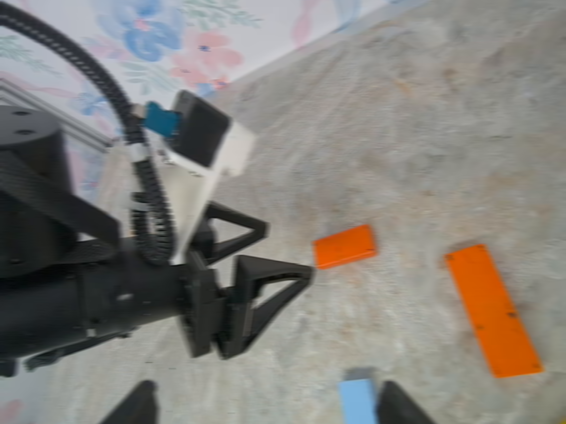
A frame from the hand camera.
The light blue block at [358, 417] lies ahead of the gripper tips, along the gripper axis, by 3.8in.
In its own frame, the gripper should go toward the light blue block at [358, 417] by 2.9in right and 6.3in down.
